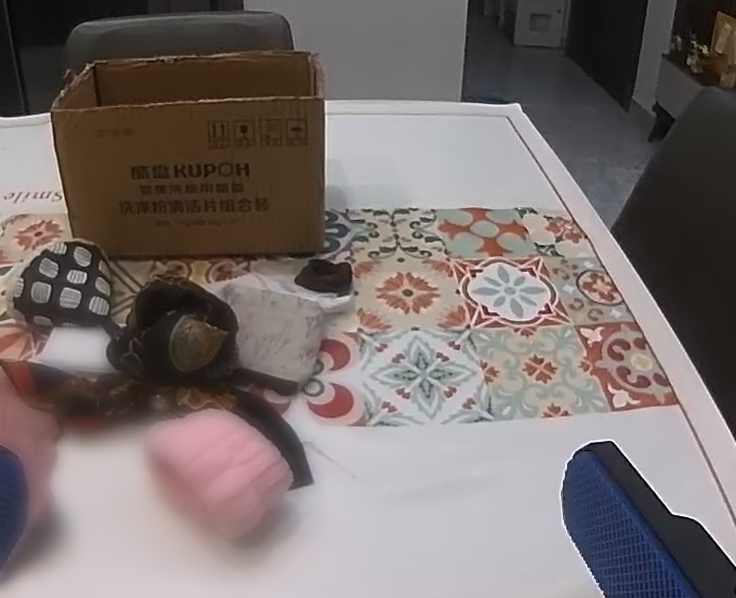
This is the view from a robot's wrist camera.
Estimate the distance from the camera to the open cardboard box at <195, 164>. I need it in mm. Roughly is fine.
523 millimetres

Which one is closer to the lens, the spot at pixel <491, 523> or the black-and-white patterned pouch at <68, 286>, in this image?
the spot at pixel <491, 523>

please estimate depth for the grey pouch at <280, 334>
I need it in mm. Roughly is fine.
484 millimetres

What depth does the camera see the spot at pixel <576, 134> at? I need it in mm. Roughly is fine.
2663 millimetres

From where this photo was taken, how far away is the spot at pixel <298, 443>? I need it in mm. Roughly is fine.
426 millimetres

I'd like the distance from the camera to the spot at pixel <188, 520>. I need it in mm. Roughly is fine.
373 millimetres

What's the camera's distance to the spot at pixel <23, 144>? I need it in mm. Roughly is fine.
781 millimetres

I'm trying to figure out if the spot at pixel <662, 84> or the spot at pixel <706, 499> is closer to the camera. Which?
the spot at pixel <706, 499>

